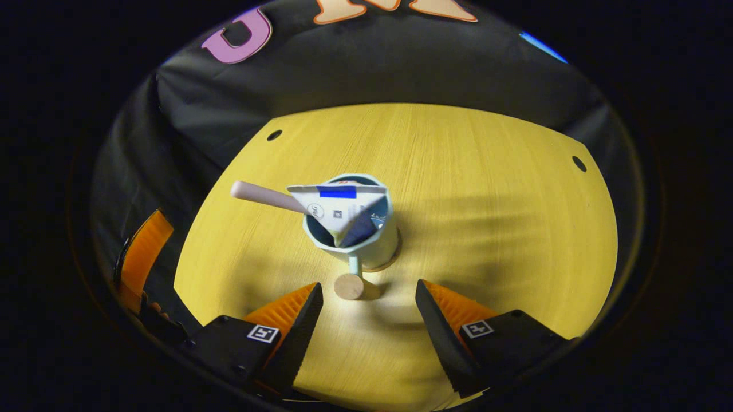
### Which is the closer of the two, the spot at pixel [508, 246] or the spot at pixel [267, 127]?
The spot at pixel [508, 246], by the look of it.

### Tell me the distance from the camera to the spot at pixel [347, 344]. [metres]
0.178 m or so.

### Tell me how far into the scene the spot at pixel [493, 304] sits, measured from the camera. [metres]
Depth: 0.165 m.

### Tell me by how much the spot at pixel [454, 210] is farther from the camera than the spot at pixel [442, 311]. [metres]
My estimate is 0.152 m.

### In three-dimensional space, how far apart are the spot at pixel [240, 119] and the spot at pixel [442, 311]? [metres]
roughly 0.770 m

### So is the spot at pixel [240, 119] further from the camera than 0.3 m, would you say? Return a boolean.
True

